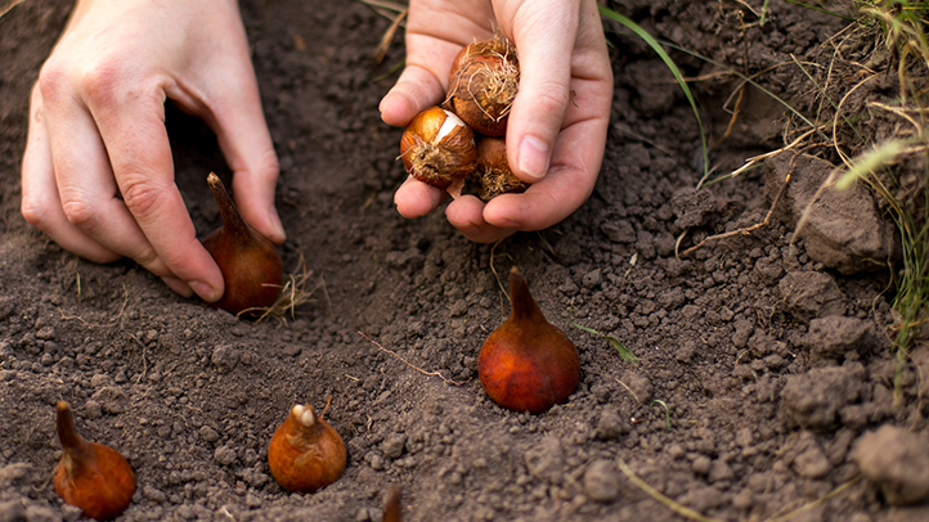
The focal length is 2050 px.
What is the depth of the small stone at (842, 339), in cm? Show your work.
Edges: (803, 337), (874, 343)
True span ≈ 2.2 cm
Span in the image = √((874 - 803)² + (343 - 337)²) = 71 px
Distance = focal length × true span / span in the image = 2050 × 2.2 / 71 = 63.5 cm
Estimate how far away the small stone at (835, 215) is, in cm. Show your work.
Edges: (782, 151), (874, 270)
True span ≈ 4.8 cm
Span in the image = √((874 - 782)² + (270 - 151)²) = 150 px
Distance = focal length × true span / span in the image = 2050 × 4.8 / 150 = 65.6 cm
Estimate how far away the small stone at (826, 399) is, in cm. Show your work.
Edges: (780, 395), (859, 395)
True span ≈ 2.4 cm
Span in the image = 859 - 780 = 79 px
Distance = focal length × true span / span in the image = 2050 × 2.4 / 79 = 62.3 cm
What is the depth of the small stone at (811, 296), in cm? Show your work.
Edges: (778, 295), (843, 295)
True span ≈ 2.1 cm
Span in the image = 843 - 778 = 65 px
Distance = focal length × true span / span in the image = 2050 × 2.1 / 65 = 66.2 cm
